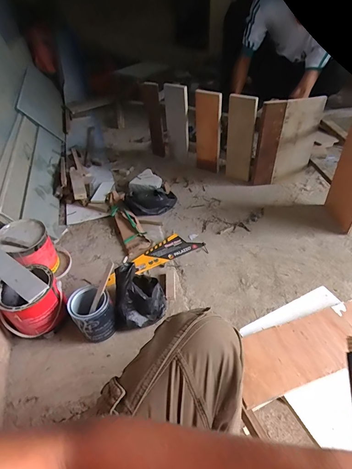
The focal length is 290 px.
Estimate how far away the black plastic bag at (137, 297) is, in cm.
84.7
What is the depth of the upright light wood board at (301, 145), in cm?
117.9
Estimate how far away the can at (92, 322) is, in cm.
81.6
